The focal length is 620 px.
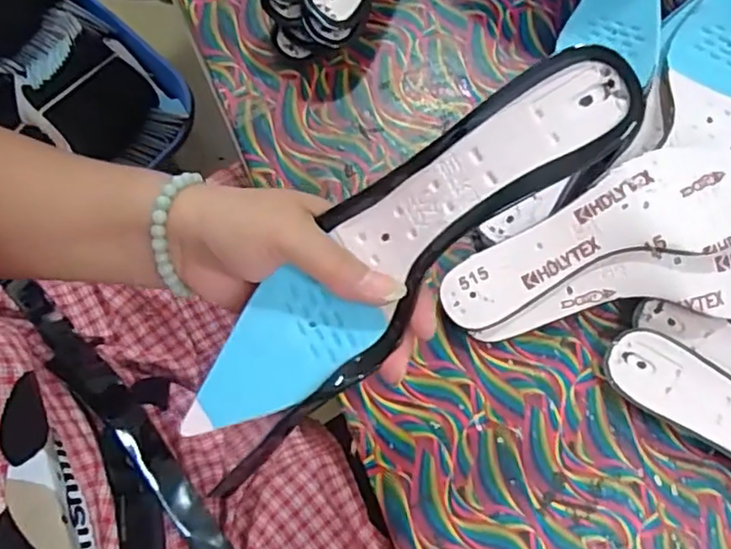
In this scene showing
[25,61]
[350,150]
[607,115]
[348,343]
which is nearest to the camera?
[607,115]

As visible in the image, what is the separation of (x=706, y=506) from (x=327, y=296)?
29.3 cm

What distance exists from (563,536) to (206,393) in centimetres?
25.1

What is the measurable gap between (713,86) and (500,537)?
1.173 feet

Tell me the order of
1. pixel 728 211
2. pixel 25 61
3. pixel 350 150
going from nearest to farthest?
pixel 728 211
pixel 350 150
pixel 25 61

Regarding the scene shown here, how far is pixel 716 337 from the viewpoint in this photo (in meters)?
0.410

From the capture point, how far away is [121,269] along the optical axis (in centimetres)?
34.7

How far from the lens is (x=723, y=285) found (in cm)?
40.4

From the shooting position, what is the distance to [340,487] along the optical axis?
454mm

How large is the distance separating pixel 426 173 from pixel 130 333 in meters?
0.322

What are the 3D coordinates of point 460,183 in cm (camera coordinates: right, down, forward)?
(4.6, -4.3, 29.8)

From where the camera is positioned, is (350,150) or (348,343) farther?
(350,150)

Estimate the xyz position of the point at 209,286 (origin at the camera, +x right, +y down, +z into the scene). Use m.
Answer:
(-0.083, 0.007, 0.335)

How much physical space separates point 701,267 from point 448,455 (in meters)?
0.208

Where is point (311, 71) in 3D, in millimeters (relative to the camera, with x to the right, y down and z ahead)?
(-44, -165, 507)

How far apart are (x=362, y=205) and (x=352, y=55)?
242mm

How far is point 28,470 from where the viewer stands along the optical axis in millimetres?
297

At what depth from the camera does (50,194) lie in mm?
340

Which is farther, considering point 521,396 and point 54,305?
point 54,305

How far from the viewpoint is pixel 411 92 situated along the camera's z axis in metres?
0.498

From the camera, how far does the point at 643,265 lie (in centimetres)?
40.7

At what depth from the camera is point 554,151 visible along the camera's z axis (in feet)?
0.933

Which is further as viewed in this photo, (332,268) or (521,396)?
(521,396)
